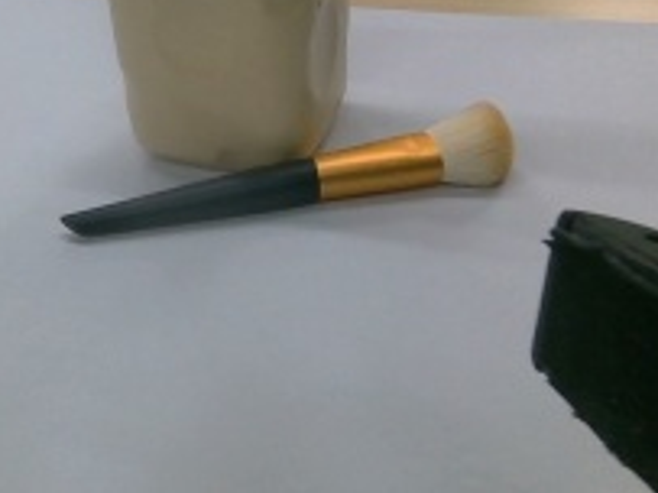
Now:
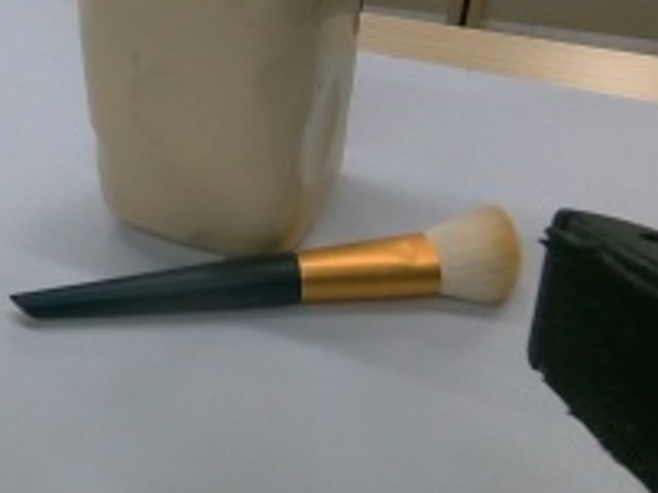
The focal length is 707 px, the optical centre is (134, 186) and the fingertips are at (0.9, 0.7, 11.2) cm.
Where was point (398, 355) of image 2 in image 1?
[410, 232]
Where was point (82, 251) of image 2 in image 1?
[120, 182]
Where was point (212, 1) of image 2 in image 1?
out of view
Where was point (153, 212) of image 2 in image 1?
[182, 137]
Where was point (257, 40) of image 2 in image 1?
out of view
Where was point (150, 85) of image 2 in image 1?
[171, 15]
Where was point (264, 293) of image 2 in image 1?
[286, 193]
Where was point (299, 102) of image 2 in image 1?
[303, 13]
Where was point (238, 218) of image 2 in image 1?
[258, 132]
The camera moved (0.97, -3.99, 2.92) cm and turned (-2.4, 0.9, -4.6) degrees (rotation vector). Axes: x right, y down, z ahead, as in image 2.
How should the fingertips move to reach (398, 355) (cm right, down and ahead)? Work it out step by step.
In image 1: (410, 232)
Lens distortion: small
With the camera's turn undone = (410, 232) rotated by (2.4, -0.9, 4.6) degrees = (393, 224)
Disparity in y = 224 - 355 = -131 px
Pixels from centre = 224 - 186 = 38 px
Depth = (focal length * move down - pixels from centre * move ahead) / disparity = (707 * (-3.99) - 38 * 2.92) / (-131) = (-2820.93 - 110.96) / (-131) = -2931.89 / (-131) = 22.4 cm
Right of the camera = (x - centre x) * depth / focal length = (398 - 134) * 22.4 / 707 = 8.4 cm
Down from the camera = (y - centre y) * depth / focal length = (355 - 186) * 22.4 / 707 = 5.4 cm
From the fingertips = (right, down, depth) - fingertips = (8.4, 5.4, 22.4) - (0.9, 0.7, 11.2) = (7.5, 4.7, 11.2) cm
Between the fingers? no
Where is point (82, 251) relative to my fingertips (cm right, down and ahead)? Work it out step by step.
In image 1: (120, 182)
Lens distortion: small
With the camera's turn undone = (120, 182) rotated by (2.4, -0.9, 4.6) degrees = (110, 151)
Disparity in y = 151 - 251 = -100 px
Pixels from centre = 151 - 186 = -35 px
Depth = (focal length * move down - pixels from centre * move ahead) / disparity = (707 * (-3.99) - (-35) * 2.92) / (-100) = (-2820.93 - (-102.2)) / (-100) = -2718.73 / (-100) = 27.2 cm
Right of the camera = (x - centre x) * depth / focal length = (82 - 134) * 27.2 / 707 = -2.0 cm
Down from the camera = (y - centre y) * depth / focal length = (251 - 186) * 27.2 / 707 = 2.5 cm
From the fingertips = (right, down, depth) - fingertips = (-2.0, 2.5, 27.2) - (0.9, 0.7, 11.2) = (-2.9, 1.8, 16.0) cm
Between the fingers? no
